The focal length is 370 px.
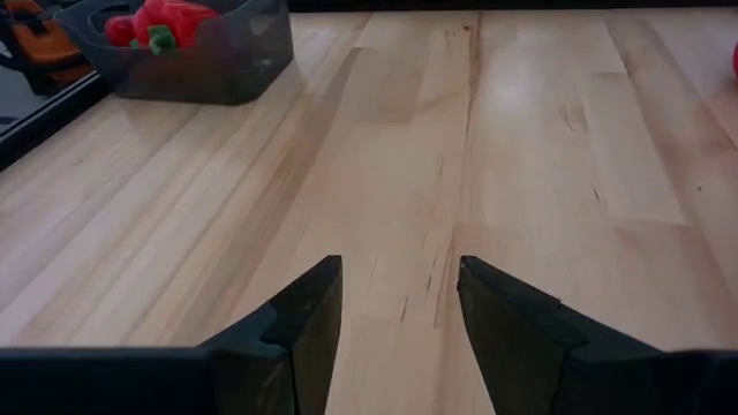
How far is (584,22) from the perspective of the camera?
42.2cm

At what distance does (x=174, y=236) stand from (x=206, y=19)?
0.185 metres

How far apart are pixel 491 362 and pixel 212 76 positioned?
1.149ft

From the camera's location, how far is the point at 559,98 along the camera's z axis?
32.0 centimetres

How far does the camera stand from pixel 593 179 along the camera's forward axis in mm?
249

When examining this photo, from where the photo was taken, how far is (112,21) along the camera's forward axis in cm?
37.5

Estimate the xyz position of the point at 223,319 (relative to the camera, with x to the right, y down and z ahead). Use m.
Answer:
(-0.080, 0.059, 0.202)

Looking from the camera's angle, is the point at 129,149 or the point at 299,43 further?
the point at 299,43

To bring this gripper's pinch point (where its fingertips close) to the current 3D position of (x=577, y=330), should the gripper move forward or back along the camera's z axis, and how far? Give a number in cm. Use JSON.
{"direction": "back", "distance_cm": 4.5}

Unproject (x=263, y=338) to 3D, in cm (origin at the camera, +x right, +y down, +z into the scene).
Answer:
(-1.8, 2.1, 6.1)

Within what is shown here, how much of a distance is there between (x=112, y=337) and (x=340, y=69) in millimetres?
311

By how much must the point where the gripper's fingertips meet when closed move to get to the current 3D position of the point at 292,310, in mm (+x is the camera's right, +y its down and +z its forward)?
(-25, 0, -38)

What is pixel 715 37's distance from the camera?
0.369 metres

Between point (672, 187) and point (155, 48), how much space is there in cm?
42.2

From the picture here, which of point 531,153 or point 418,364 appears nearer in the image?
point 418,364

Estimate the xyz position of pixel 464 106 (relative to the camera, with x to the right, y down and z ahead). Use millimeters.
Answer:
(81, -91, 325)

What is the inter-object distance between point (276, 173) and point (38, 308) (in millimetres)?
165

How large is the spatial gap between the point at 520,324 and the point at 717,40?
0.465 metres

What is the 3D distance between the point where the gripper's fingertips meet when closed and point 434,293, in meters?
0.098

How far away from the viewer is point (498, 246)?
0.717 ft

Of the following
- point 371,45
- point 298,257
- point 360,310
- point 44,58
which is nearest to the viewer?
point 360,310

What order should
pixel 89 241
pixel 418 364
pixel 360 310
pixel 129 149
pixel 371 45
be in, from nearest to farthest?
pixel 418 364, pixel 360 310, pixel 89 241, pixel 129 149, pixel 371 45

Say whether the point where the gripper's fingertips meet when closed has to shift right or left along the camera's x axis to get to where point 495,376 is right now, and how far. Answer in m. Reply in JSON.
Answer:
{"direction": "right", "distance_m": 0.018}

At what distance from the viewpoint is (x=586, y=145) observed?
0.900ft

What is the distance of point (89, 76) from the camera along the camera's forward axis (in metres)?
0.397

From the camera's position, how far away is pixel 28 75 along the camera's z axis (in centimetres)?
221.6

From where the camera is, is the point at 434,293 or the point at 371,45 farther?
the point at 371,45
